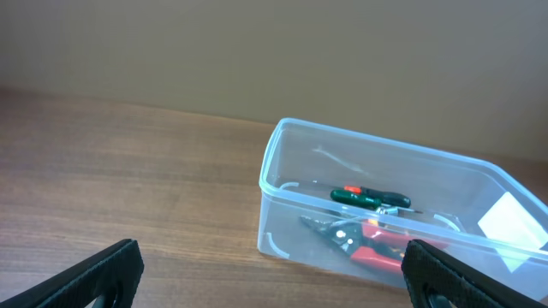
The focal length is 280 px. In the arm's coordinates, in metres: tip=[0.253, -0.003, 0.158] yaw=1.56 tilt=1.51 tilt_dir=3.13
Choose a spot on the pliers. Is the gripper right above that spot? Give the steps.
Pliers: at (373, 246)
Going straight down, the gripper lands: below the picture
Gap right in the picture ≈ 0.127 m
Gap up in the picture ≈ 0.136 m
Picture right, in the arm's axes = (cos(yaw), sin(yaw)) = (cos(1.56), sin(1.56)) = (0.011, 1.000)
Picture up, in the arm's axes = (-sin(yaw), cos(yaw)) = (-1.000, 0.011)
Move = gap right · picture right + gap up · picture up = 0.127 · (0.011, 1.000) + 0.136 · (-1.000, 0.011) = (-0.135, 0.128) m
Goal = tip + move = (0.253, -0.003) + (-0.135, 0.128) = (0.118, 0.125) m
Length of the move = √((-0.135)² + 0.128²) = 0.186 m
Lined up (within 0.02 m)? 0.186 ≥ 0.02, so no
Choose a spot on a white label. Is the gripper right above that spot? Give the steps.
White label: at (509, 225)
Going straight down, the gripper lands: below the picture
Gap right in the picture ≈ 0.319 m
Gap up in the picture ≈ 0.191 m
Picture right, in the arm's axes = (cos(yaw), sin(yaw)) = (cos(1.56), sin(1.56)) = (0.011, 1.000)
Picture up, in the arm's axes = (-sin(yaw), cos(yaw)) = (-1.000, 0.011)
Move = gap right · picture right + gap up · picture up = 0.319 · (0.011, 1.000) + 0.191 · (-1.000, 0.011) = (-0.187, 0.321) m
Goal = tip + move = (0.253, -0.003) + (-0.187, 0.321) = (0.066, 0.318) m
Length of the move = √((-0.187)² + 0.321²) = 0.371 m
Lined up (within 0.02 m)? 0.371 ≥ 0.02, so no
